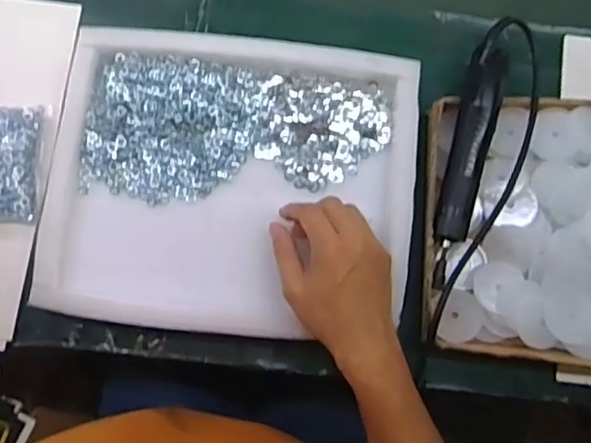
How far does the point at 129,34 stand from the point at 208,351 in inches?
13.02

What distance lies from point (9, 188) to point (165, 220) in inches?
6.24

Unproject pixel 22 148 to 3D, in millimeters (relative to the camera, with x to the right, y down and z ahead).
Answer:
(-277, -74, 583)

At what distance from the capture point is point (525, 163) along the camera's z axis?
0.614m

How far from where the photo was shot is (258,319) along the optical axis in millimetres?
588

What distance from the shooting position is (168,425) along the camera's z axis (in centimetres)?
60.8

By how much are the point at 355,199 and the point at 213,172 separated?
146mm

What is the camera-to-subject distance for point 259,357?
598mm

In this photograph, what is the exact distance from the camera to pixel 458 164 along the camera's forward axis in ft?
1.921

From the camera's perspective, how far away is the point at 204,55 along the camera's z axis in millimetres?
605

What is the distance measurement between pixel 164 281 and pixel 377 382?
0.737 feet

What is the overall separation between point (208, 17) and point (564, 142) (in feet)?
1.278

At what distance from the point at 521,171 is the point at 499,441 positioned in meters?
0.548

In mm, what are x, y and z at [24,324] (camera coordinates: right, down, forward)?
(-271, 103, 580)

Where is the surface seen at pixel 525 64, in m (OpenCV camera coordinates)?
(0.232, -0.160, 0.617)

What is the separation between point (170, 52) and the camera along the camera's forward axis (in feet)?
1.968

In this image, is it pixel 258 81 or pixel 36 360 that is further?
pixel 36 360

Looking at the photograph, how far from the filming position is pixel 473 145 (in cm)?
58.6

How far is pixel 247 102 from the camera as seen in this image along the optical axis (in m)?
0.606

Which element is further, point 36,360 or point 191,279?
point 36,360
